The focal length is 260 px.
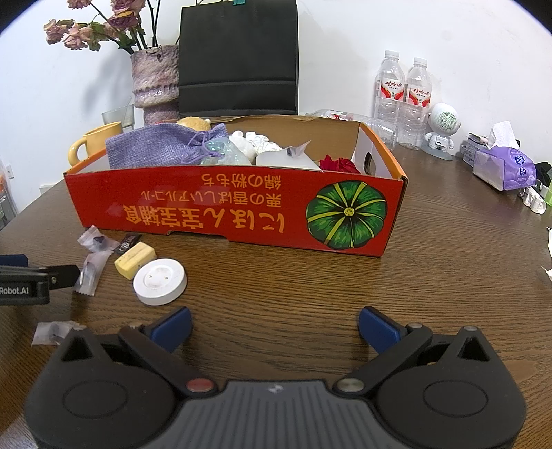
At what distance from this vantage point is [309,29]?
1.379ft

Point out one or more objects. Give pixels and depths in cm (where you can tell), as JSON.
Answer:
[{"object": "yellow eraser block", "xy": [134, 258], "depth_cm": 18.1}, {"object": "red cardboard box", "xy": [214, 207], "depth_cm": 19.3}, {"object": "tissue pack", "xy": [504, 169]}, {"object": "black bag", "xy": [238, 58], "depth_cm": 40.1}, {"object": "purple knit pouch", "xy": [162, 146], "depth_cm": 21.6}, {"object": "white round puck", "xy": [160, 281], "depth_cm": 16.7}]

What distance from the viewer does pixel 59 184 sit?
37.6 centimetres

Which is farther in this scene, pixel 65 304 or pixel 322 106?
pixel 322 106

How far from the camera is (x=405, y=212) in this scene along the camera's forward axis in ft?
0.862

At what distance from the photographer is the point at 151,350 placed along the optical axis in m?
0.068

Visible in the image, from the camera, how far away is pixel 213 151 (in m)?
0.233

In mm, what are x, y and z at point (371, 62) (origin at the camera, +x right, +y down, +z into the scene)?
(219, -428, 444)

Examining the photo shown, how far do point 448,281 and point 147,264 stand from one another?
0.243m

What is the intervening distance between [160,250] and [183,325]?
0.107 meters

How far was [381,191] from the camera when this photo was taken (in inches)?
6.35

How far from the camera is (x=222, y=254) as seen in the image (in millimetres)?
204

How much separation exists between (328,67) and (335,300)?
551mm

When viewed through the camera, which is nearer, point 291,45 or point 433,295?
point 433,295

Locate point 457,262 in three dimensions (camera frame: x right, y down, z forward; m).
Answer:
(0.169, 0.013, 0.196)

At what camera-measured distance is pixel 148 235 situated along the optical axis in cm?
22.5

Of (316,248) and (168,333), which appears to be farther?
(316,248)

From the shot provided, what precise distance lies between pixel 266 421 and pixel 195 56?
58.4 centimetres
